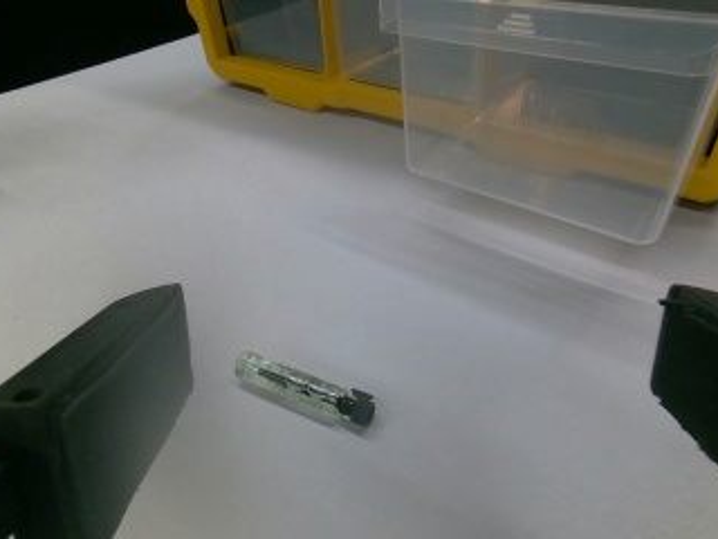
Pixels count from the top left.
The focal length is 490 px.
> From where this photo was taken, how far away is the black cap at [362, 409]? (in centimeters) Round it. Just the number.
16
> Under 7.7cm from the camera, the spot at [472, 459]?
No.
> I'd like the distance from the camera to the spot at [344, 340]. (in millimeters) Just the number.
188
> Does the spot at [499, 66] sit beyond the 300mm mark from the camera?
No.
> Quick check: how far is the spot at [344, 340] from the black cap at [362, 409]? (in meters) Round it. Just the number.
0.04
